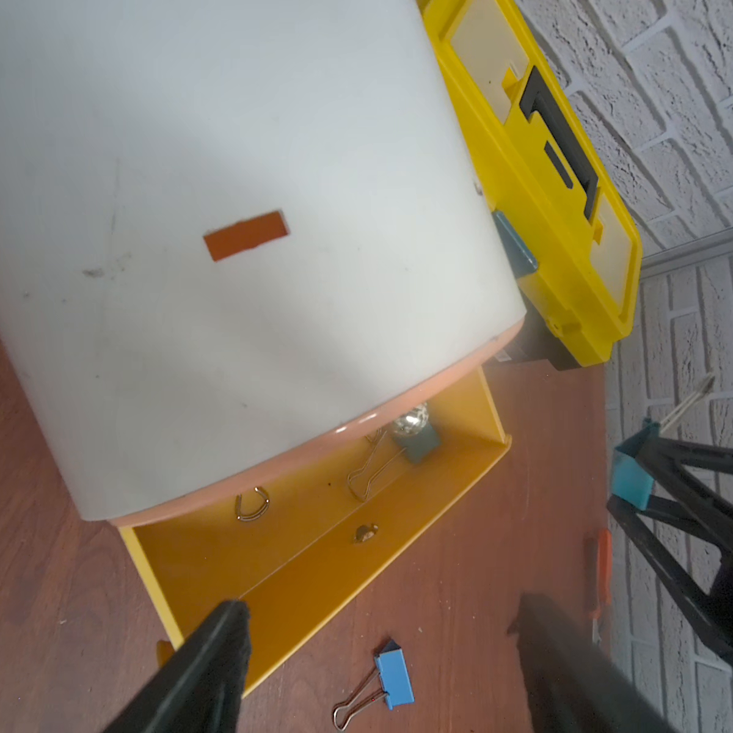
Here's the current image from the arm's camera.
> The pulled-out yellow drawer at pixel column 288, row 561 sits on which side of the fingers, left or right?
left
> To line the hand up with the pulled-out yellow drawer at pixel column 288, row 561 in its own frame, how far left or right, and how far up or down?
60 millimetres to the left, then 118 millimetres down
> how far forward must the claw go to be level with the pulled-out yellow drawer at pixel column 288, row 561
113 millimetres
